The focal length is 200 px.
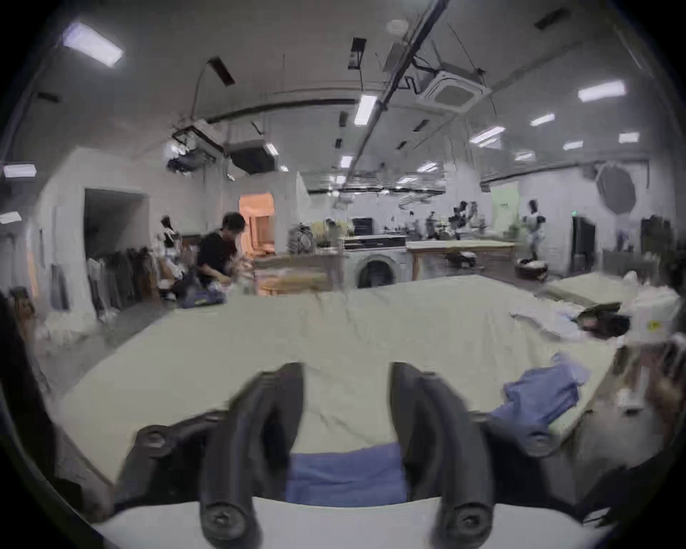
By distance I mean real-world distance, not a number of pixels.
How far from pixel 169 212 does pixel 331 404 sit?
5896mm

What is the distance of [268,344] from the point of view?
607mm

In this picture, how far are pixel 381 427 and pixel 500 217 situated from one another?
19.288ft

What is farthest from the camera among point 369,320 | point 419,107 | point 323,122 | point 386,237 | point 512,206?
point 323,122

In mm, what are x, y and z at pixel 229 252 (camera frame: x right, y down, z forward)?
(-1063, -212, 1708)

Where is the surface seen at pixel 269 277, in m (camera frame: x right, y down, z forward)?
(-0.725, 0.023, 1.907)

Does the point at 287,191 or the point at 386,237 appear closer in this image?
the point at 386,237

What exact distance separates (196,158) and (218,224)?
2.10 meters

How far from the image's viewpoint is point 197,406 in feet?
1.03

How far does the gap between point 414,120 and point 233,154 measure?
21.772 ft

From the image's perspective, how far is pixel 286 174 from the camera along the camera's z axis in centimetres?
598.2

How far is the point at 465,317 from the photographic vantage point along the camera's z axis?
719 millimetres

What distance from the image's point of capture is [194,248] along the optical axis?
4.53 m

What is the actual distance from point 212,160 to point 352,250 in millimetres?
5725

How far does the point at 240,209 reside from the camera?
606.2 cm

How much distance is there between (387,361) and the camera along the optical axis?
51.9 cm

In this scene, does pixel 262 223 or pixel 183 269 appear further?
pixel 262 223

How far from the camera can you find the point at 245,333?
67.4 cm

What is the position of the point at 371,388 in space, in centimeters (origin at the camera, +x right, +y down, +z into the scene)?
(6.5, 26.3, 42.3)

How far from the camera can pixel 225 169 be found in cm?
531.5

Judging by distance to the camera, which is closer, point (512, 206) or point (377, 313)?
point (377, 313)

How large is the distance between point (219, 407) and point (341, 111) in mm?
8027

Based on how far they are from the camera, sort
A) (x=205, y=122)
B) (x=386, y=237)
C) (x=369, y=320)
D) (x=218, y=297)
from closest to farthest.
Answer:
(x=369, y=320)
(x=218, y=297)
(x=386, y=237)
(x=205, y=122)
